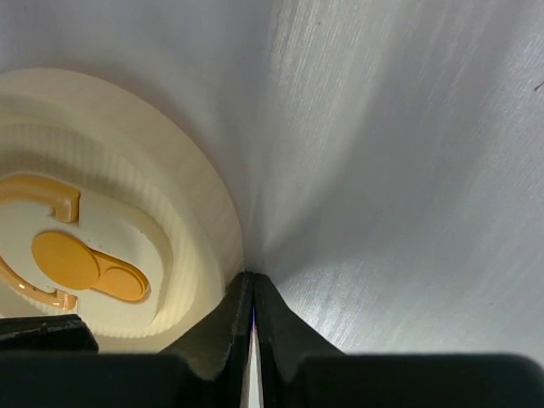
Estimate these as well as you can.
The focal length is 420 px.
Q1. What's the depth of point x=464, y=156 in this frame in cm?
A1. 10.8 cm

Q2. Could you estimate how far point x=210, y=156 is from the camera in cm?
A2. 13.1 cm

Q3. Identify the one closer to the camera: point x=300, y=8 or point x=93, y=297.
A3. point x=300, y=8

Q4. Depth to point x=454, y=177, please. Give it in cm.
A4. 11.1 cm

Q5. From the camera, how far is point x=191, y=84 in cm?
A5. 12.1 cm

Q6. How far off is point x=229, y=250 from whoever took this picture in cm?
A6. 13.4 cm

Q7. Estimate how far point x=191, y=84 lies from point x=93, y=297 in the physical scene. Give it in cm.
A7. 8.4 cm

